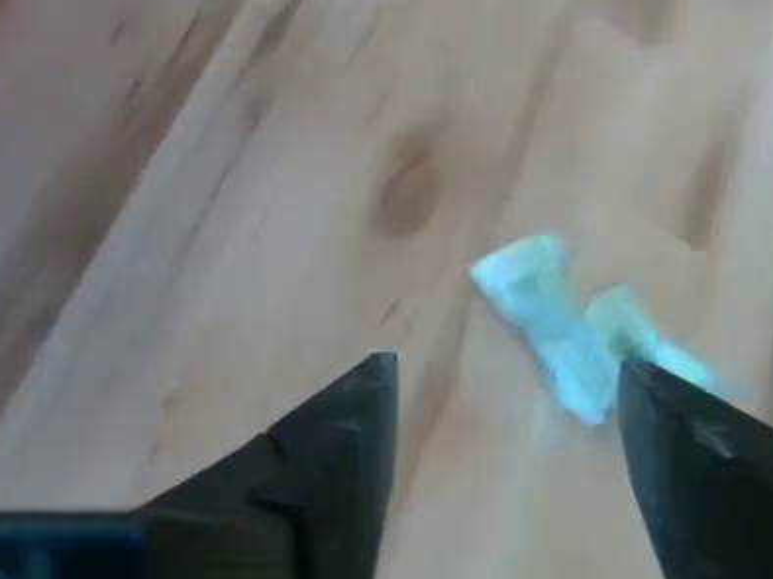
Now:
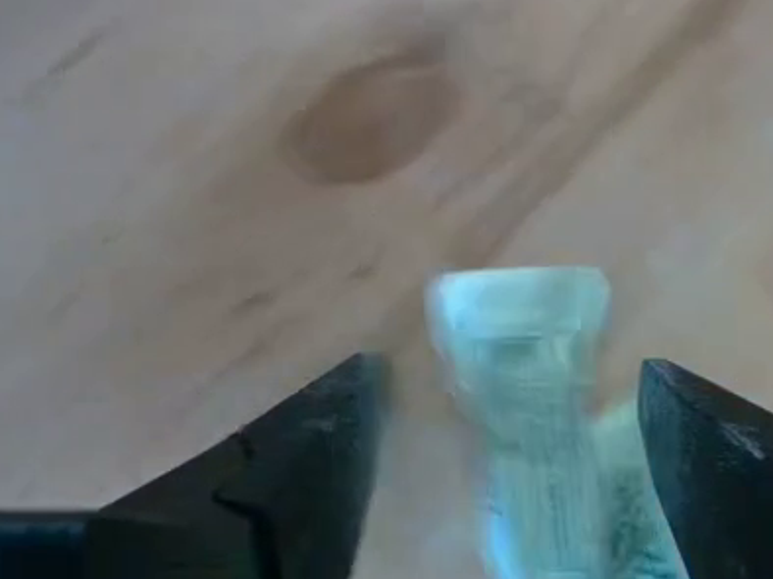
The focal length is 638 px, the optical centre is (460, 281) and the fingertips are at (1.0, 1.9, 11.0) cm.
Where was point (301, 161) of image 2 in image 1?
[382, 230]
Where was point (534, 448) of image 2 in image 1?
[566, 338]
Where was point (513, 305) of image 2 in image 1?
[516, 264]
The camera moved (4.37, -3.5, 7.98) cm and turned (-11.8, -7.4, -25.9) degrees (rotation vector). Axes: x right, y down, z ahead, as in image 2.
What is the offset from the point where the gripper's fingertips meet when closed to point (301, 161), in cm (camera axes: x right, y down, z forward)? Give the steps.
In image 1: (382, 230)
Lens distortion: small
With the camera's turn undone = (382, 230) rotated by (11.8, 7.4, 25.9) degrees = (522, 87)
Disparity in x = 522 - 301 = 221 px
Pixels from centre = 522 - 460 = 62 px
Depth = (focal length * move right - pixels from centre * move ahead) / disparity = (638 * 4.37 - 62 * 7.98) / 221 = (2788.06 - 494.76) / 221 = 2293.3 / 221 = 10.4 cm
Right of the camera = (x - centre x) * depth / focal length = (301 - 460) * 10.4 / 638 = -2.6 cm
Down from the camera = (y - centre y) * depth / focal length = (161 - 281) * 10.4 / 638 = -2.0 cm
From the fingertips = (right, down, depth) - fingertips = (-2.6, -2.0, 10.4) - (1.0, 1.9, 11.0) = (-3.6, -3.9, -0.6) cm
Between the fingers? no
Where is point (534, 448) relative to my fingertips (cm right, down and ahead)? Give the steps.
In image 1: (566, 338)
Lens distortion: small
With the camera's turn undone = (566, 338) rotated by (11.8, 7.4, 25.9) degrees = (642, 271)
Disparity in y = 271 - 448 = -177 px
Pixels from centre = 271 - 281 = -10 px
Depth = (focal length * move down - pixels from centre * move ahead) / disparity = (638 * (-3.5) - (-10) * 7.98) / (-177) = (-2233 - (-79.8)) / (-177) = -2153.2 / (-177) = 12.2 cm
Right of the camera = (x - centre x) * depth / focal length = (534 - 460) * 12.2 / 638 = 1.4 cm
Down from the camera = (y - centre y) * depth / focal length = (448 - 281) * 12.2 / 638 = 3.2 cm
From the fingertips = (right, down, depth) - fingertips = (1.4, 3.2, 12.2) - (1.0, 1.9, 11.0) = (0.4, 1.3, 1.2) cm
Between the fingers? maybe
